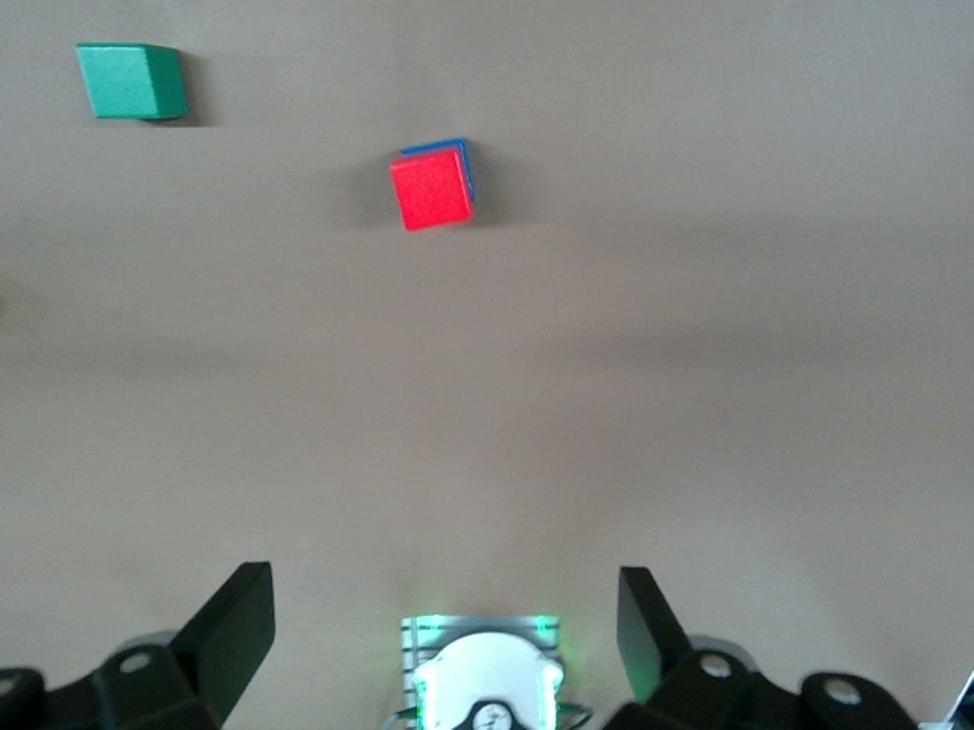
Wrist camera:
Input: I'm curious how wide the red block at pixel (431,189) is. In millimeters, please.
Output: I'd put it at 49 mm.
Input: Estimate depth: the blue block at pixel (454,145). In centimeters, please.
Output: Roughly 45.9 cm.
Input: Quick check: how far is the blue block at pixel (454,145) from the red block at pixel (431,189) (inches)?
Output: approx 2.2 in
